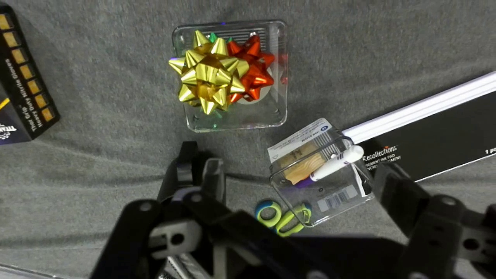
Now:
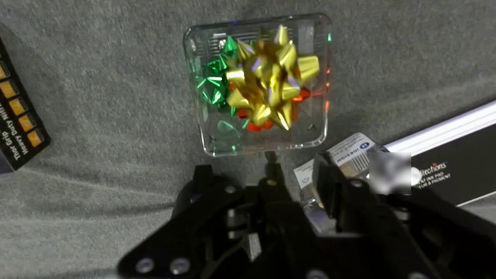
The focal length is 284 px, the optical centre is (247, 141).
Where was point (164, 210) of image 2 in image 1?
[156, 181]
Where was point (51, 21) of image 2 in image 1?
[63, 15]
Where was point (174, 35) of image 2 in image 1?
[167, 30]
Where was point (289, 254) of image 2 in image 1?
on the gripper
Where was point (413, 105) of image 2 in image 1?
[369, 95]
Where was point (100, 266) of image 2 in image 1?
[100, 230]
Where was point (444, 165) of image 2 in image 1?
[395, 148]
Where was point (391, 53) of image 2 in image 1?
[349, 51]
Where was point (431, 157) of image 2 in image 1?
[382, 141]
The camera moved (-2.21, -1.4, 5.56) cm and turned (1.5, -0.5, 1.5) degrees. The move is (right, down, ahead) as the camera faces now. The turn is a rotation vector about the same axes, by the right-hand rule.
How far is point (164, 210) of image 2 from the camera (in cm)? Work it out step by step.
In image 1: (156, 181)
Lens distortion: small
Corrected for the turn = (156, 181) rotated by (-1.5, 0.5, -1.5) degrees = (160, 191)
Parallax in y = 191 - 210 = -19 px
Pixels from centre = 191 - 141 = 50 px
Depth = (focal length * move down - pixels from centre * move ahead) / parallax = (284 * (-1.4) - 50 * 5.56) / (-19) = (-397.6 - 278) / (-19) = -675.6 / (-19) = 35.6 cm
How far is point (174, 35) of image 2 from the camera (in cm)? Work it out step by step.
In image 1: (167, 30)
Lens distortion: small
Corrected for the turn = (167, 30) rotated by (-1.5, 0.5, -1.5) degrees = (168, 41)
Parallax in x = 168 - 174 = -6 px, too small to triangulate
Depth by eye ~ 26.3 cm
